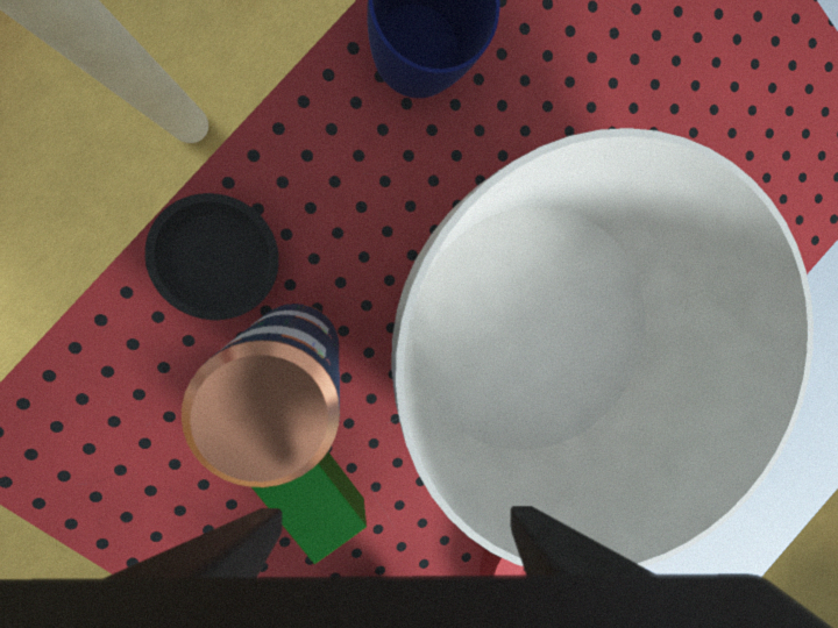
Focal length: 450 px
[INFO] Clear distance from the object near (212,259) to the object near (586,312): 76 millimeters
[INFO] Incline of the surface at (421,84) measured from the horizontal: 86°
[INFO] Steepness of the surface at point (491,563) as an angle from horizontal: 89°
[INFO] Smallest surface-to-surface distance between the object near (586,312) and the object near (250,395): 24 millimeters
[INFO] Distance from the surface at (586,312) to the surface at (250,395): 238 millimeters
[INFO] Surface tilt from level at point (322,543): 0°
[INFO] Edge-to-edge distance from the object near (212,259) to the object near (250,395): 7 millimeters
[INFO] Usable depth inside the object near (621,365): 98 millimeters
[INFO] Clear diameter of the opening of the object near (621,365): 208 millimeters
